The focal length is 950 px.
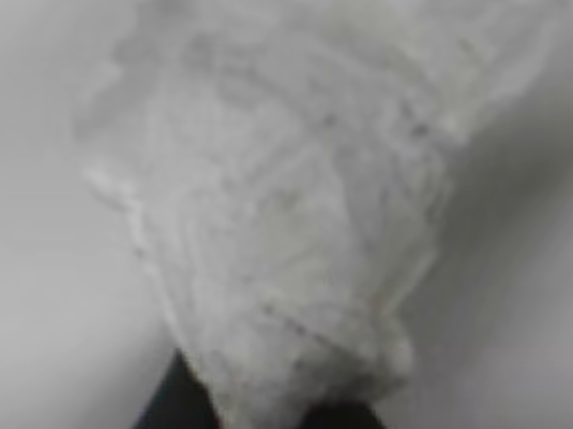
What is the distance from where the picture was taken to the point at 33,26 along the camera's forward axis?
122 mm

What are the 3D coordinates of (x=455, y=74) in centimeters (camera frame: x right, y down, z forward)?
(2.1, -1.7, 11.7)

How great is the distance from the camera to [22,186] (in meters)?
0.13

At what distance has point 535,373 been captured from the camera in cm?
13.8

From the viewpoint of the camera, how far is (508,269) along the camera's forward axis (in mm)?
132

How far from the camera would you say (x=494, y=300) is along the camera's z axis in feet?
0.44

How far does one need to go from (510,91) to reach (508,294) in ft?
0.10

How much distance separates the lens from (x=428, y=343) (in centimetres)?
13.7

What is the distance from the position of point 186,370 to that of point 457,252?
44 millimetres

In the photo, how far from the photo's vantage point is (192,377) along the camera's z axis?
0.347ft

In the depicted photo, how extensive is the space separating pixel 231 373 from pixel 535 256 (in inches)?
1.92

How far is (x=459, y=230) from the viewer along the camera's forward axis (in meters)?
0.13

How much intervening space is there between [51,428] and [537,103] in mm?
87

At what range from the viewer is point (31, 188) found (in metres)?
0.13

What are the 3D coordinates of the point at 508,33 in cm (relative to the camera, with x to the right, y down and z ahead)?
(2.7, -2.2, 11.7)

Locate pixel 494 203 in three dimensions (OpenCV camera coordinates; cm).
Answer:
(2.8, -0.1, 12.8)

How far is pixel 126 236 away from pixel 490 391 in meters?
0.06
